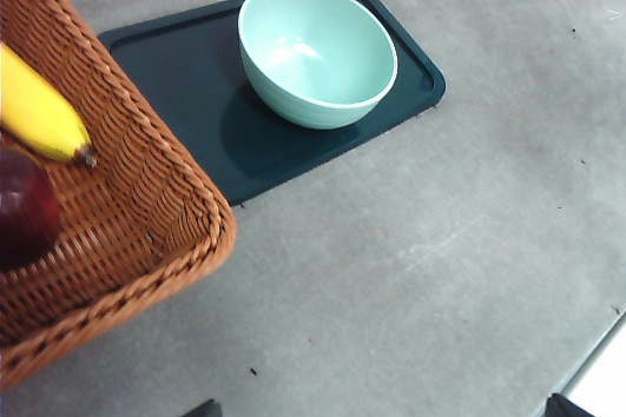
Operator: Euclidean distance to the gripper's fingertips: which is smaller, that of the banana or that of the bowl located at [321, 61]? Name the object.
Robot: the banana
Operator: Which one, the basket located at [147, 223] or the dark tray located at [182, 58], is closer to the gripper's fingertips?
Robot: the basket
